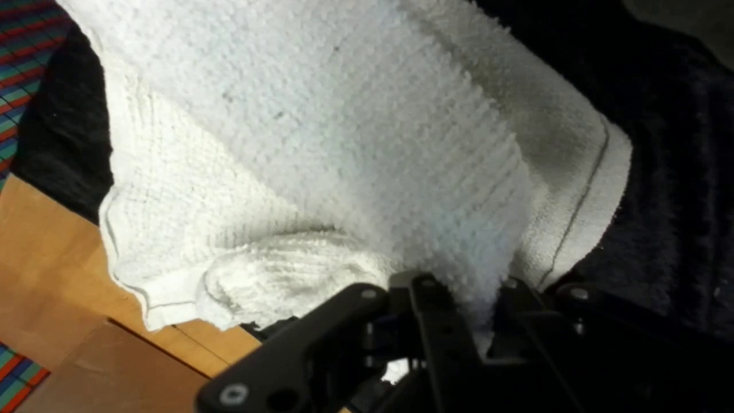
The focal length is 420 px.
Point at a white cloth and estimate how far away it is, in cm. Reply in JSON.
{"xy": [319, 119], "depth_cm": 14.1}
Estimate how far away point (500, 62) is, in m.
0.147
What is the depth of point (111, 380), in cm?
31.6
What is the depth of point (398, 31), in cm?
13.8
